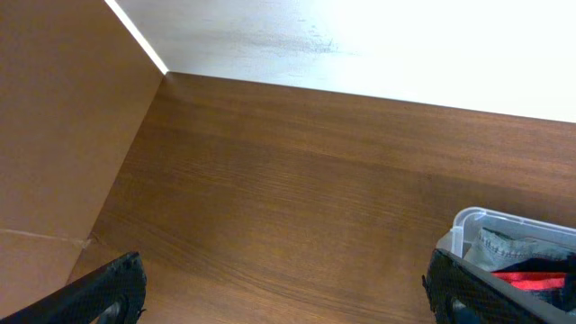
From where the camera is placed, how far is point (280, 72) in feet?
2.035

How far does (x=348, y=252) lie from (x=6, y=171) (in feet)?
1.794

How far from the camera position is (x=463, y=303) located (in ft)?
0.257

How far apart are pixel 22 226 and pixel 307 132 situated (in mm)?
514

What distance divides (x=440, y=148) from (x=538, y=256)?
23.3 cm

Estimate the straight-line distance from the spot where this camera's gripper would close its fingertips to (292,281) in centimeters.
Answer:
43.9

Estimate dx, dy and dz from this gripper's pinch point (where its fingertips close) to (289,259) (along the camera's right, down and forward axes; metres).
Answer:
(0.000, 0.137, 0.419)

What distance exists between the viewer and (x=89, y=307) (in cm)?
7.0

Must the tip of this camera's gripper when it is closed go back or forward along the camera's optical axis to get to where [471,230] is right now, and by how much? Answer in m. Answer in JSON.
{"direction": "forward", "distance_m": 0.302}

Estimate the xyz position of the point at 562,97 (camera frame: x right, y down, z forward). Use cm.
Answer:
(45.4, -10.9, 48.3)

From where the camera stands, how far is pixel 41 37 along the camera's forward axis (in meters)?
0.445

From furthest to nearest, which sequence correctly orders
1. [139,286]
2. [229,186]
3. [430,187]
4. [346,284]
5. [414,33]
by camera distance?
[229,186] > [430,187] > [346,284] > [414,33] > [139,286]

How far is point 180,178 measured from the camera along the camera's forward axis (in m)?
0.608

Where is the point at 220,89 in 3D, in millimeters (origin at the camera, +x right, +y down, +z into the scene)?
(-163, -171, 681)

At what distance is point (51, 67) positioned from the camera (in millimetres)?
466

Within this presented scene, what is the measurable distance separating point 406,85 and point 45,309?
0.593 metres

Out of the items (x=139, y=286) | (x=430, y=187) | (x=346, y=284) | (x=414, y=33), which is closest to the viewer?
(x=139, y=286)

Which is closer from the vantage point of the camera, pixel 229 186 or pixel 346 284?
pixel 346 284

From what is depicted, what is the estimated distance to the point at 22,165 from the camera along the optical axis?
44.9 centimetres

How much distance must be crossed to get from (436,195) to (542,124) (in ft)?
0.805

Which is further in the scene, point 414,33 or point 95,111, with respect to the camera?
point 95,111

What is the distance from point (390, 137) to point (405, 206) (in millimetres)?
139

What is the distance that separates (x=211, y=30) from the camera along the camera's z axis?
551mm

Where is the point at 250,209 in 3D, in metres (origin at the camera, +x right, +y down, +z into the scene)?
(-0.076, 0.089, 0.560)

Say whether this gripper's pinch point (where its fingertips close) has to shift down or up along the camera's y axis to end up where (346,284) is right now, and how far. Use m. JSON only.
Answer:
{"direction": "down", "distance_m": 0.169}

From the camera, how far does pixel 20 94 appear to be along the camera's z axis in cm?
43.0

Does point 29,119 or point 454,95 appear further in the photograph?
point 454,95
